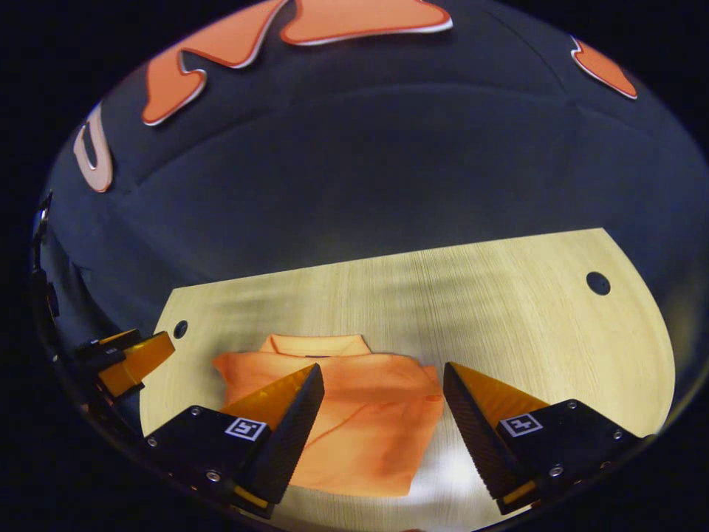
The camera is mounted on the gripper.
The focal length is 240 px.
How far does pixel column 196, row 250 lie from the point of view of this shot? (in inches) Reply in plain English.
Maybe 16.3 inches.
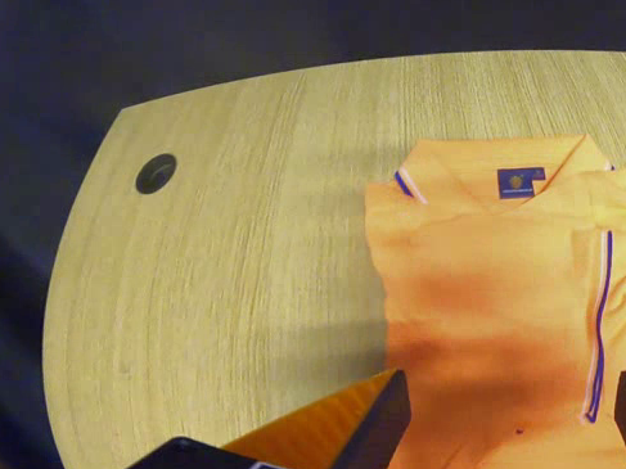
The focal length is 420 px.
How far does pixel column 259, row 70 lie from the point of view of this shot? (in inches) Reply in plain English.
Maybe 19.0 inches.
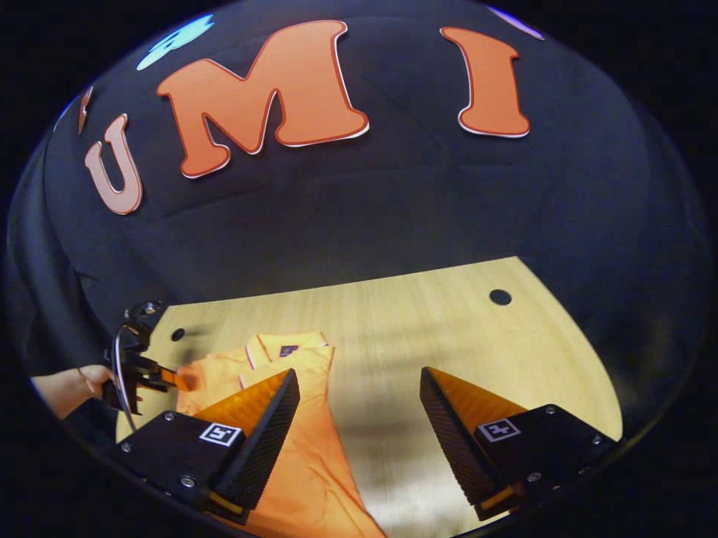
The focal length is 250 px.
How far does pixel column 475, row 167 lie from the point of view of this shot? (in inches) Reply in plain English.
Maybe 14.5 inches.
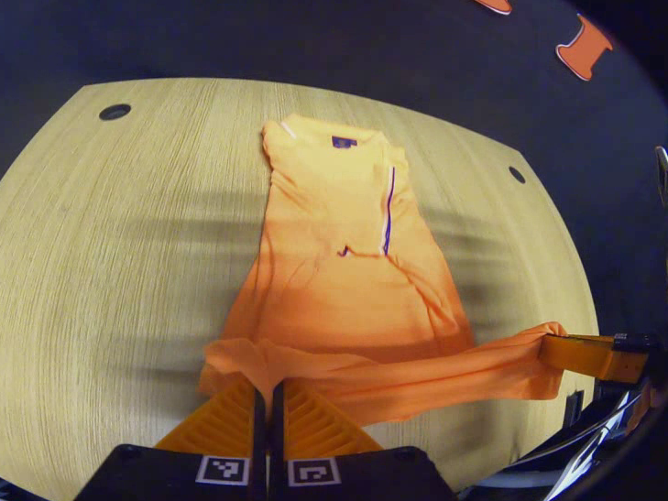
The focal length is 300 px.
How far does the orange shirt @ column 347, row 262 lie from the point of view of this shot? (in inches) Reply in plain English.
Maybe 11.7 inches.
